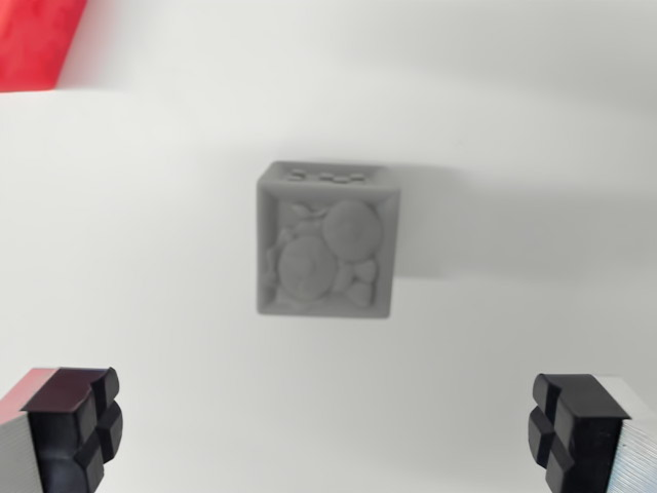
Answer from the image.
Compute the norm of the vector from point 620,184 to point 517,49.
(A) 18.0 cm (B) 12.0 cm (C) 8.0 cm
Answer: (C)
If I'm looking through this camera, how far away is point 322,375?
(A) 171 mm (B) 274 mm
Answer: (B)
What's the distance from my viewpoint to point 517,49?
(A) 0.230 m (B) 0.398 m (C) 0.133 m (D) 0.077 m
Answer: (A)
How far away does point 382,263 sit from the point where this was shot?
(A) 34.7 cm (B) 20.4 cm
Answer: (B)
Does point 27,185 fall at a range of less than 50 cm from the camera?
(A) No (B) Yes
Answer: (B)
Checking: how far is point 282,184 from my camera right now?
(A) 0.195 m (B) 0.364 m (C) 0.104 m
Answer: (A)
